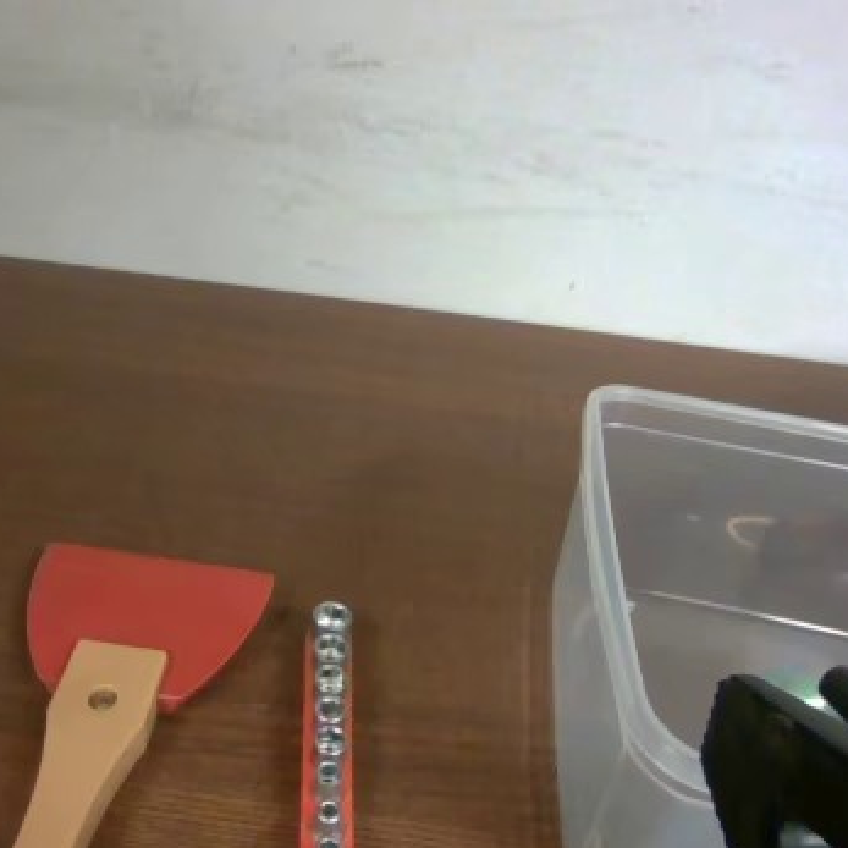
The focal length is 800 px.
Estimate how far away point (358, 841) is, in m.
0.257
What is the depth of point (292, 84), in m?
0.545
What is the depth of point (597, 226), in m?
0.580
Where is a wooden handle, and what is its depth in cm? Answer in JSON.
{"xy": [108, 685], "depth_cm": 27.6}
